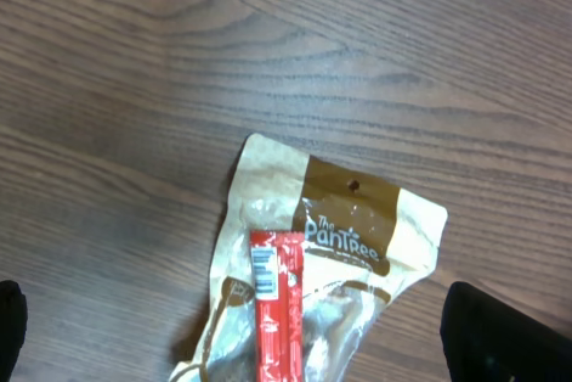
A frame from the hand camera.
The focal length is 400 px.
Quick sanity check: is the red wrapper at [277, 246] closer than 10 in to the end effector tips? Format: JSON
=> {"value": true}
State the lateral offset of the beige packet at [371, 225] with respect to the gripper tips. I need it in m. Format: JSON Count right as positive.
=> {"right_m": 0.094}
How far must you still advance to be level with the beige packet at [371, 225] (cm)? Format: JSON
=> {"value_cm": 14.4}
